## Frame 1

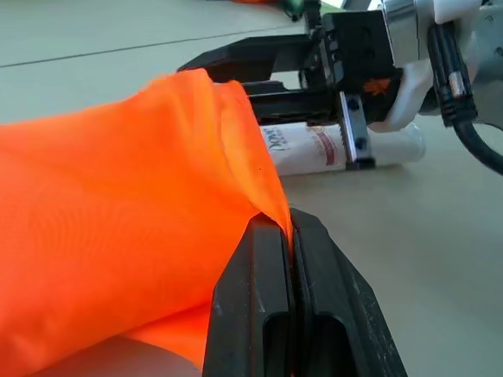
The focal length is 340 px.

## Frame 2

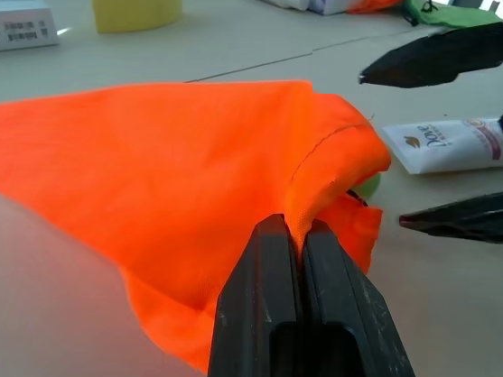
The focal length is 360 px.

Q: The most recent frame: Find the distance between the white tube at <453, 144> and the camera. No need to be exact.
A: 24 centimetres
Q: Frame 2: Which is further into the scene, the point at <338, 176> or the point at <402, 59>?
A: the point at <402, 59>
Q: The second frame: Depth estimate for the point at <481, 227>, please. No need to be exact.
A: 14 centimetres
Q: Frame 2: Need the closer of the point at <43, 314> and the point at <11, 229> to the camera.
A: the point at <43, 314>
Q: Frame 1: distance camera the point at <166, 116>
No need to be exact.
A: 14 centimetres
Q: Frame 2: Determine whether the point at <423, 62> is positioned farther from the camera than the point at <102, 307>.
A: yes
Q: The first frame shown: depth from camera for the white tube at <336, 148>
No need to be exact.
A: 24 centimetres
